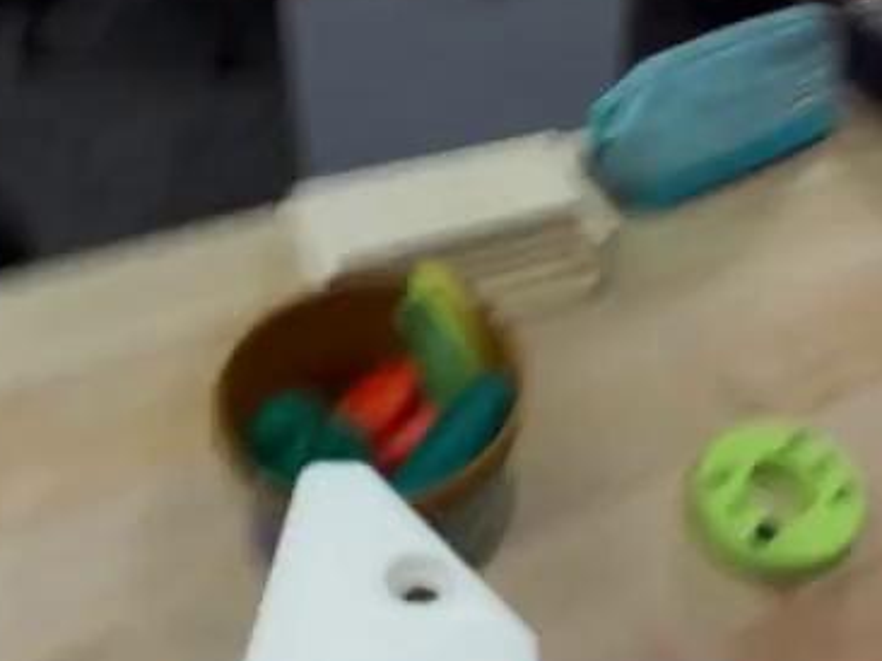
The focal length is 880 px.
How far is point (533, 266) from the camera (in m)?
0.562
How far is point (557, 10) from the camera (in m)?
1.545
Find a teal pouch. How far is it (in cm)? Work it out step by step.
Location: (721, 104)
Endpoints: (691, 42), (745, 172)
Span in pixels = √((745 − 691)² + (172 − 42)²) = 141 px
True span ≈ 10.6 cm
Depth = focal length × true span / span in pixels = 880 × 10.6 / 141 = 66.2 cm
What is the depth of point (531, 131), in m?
1.663
